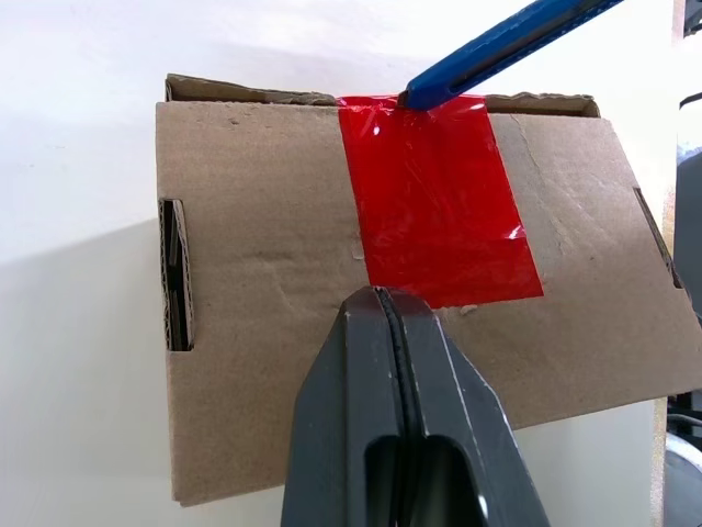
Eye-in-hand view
For this photo, is the point at x=63, y=289 or the point at x=578, y=345 closer to the camera? Answer: the point at x=578, y=345
Give an estimate of the distance between the point at x=63, y=289 and the point at x=578, y=345. [millimeters] A rough figure will do. Write numbers in words. Answer: one hundred forty-six millimetres
the point at x=242, y=186 vs the point at x=491, y=130, which is further away Answer: the point at x=491, y=130
